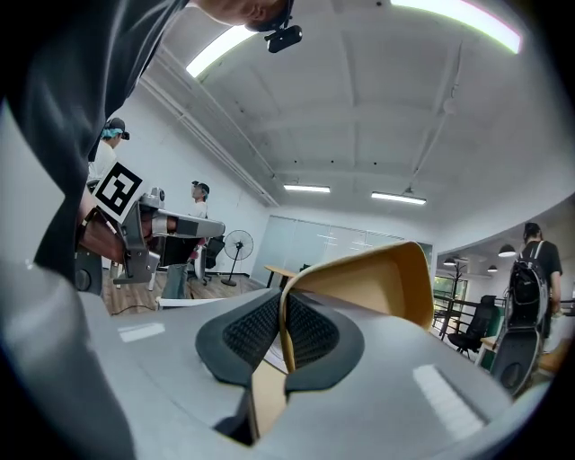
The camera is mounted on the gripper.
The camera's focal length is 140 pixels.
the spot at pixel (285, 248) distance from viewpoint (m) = 4.40
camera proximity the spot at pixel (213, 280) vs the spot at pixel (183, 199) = spot at pixel (183, 199)
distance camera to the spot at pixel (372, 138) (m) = 2.29
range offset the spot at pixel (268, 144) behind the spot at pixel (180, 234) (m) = 3.27
